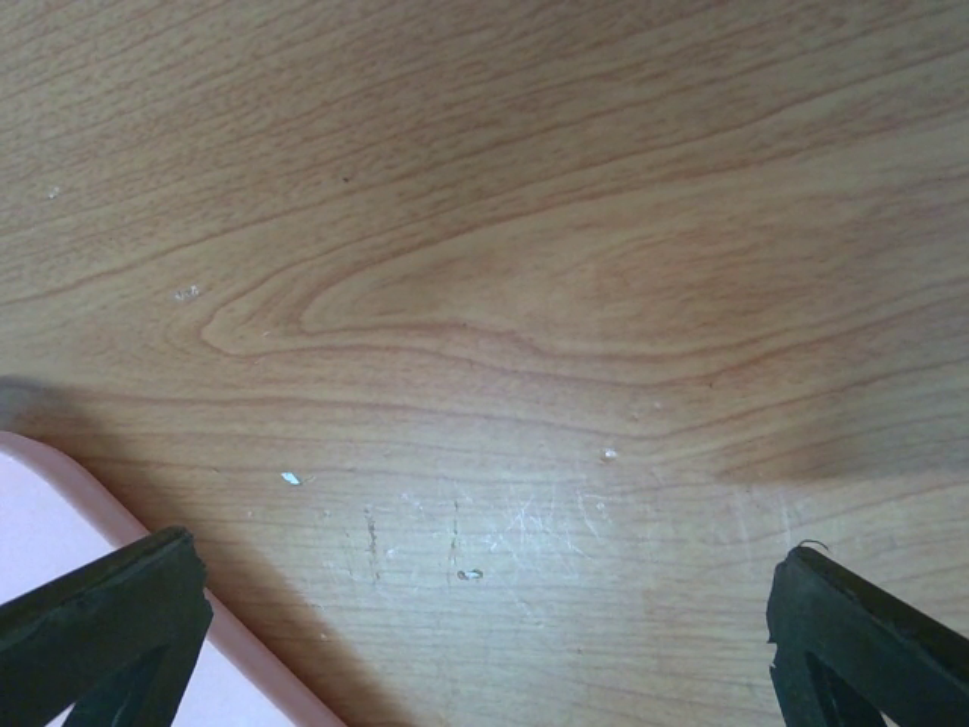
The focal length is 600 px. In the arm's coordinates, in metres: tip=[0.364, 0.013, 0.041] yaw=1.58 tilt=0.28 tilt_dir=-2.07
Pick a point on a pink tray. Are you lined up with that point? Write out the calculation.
Pink tray: pixel (62, 521)
Going straight down, the gripper lands at: (529, 480)
Offset right in the picture ≈ -0.111 m
Offset up in the picture ≈ -0.018 m
Picture right, in the arm's axes = (cos(yaw), sin(yaw)) = (cos(1.58), sin(1.58)) = (-0.009, 1.000)
Picture up, in the arm's axes = (-sin(yaw), cos(yaw)) = (-1.000, -0.009)
Move = offset right × picture right + offset up × picture up = -0.111 × (-0.009, 1.000) + (-0.018) × (-1.000, -0.009) = (0.019, -0.111) m
Goal = tip + move = (0.364, 0.013) + (0.019, -0.111) = (0.383, -0.098) m
Distance to move = √(0.019² + (-0.111)²) = 0.113 m
Lined up (within 0.02 m)? 0.113 ≥ 0.02, so no
